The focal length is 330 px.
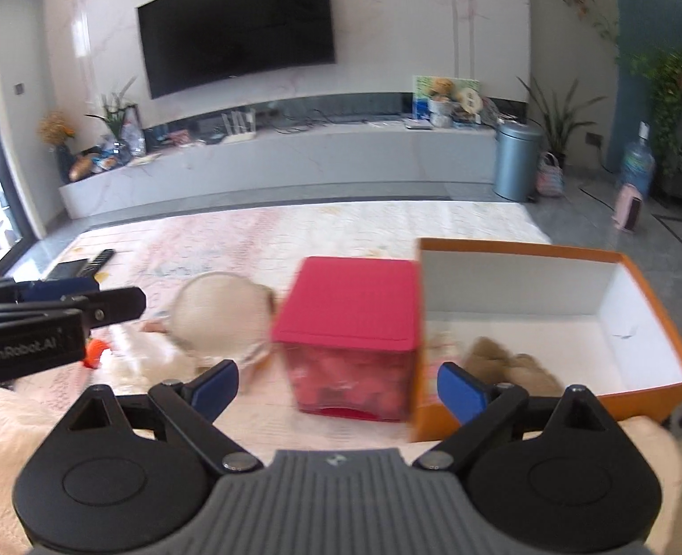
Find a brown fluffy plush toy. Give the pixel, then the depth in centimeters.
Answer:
[504,359], 28.4 centimeters

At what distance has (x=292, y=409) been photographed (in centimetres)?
33.1

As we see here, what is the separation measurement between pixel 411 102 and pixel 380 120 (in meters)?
0.221

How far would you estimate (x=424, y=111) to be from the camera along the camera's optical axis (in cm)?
172.5

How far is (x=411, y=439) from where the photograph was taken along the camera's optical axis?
0.919 ft

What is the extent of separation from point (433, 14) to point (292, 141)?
1100mm

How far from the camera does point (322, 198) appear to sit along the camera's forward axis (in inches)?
67.21

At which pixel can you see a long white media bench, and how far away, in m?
[278,163], 1.759 m

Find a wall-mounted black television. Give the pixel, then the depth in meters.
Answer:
(238, 34), 1.425 meters

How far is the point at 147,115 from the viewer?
1787 mm

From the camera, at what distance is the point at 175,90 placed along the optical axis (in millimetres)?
1619

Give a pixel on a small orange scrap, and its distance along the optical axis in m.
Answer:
(92,355), 0.361 m

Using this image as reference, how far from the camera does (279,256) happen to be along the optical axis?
56.0cm

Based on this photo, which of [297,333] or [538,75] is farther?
[538,75]

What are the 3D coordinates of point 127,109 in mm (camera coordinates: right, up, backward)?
(-1431, 1140, -1701)

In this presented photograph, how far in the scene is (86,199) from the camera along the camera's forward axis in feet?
6.199

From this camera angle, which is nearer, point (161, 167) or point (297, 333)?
point (297, 333)

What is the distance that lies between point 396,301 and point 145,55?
219.9cm

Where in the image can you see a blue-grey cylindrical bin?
(517, 161)

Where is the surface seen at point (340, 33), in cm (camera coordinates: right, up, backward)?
(-0.4, 135.1, -148.8)

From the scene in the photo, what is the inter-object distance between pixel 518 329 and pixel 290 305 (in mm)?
294

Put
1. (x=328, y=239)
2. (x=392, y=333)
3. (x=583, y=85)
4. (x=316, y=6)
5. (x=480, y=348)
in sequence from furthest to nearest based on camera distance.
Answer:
(x=583, y=85) → (x=316, y=6) → (x=328, y=239) → (x=480, y=348) → (x=392, y=333)
